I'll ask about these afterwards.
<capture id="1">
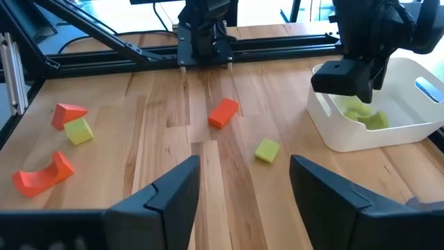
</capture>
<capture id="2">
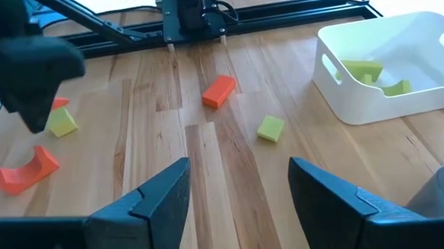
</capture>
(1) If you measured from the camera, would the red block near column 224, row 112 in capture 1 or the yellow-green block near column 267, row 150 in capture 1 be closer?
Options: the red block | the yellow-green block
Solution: the yellow-green block
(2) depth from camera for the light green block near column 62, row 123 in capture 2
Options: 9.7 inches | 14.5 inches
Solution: 14.5 inches
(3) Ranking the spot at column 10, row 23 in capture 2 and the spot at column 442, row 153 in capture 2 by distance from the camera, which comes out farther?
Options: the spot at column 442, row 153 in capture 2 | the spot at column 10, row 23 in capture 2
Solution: the spot at column 442, row 153 in capture 2
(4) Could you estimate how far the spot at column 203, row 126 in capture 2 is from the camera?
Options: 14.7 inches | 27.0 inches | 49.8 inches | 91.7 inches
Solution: 14.7 inches
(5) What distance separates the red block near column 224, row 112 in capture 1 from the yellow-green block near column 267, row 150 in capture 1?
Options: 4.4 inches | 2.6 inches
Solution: 4.4 inches
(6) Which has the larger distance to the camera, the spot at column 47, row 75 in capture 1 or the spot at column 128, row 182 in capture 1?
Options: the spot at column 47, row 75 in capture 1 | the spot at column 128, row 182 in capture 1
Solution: the spot at column 47, row 75 in capture 1
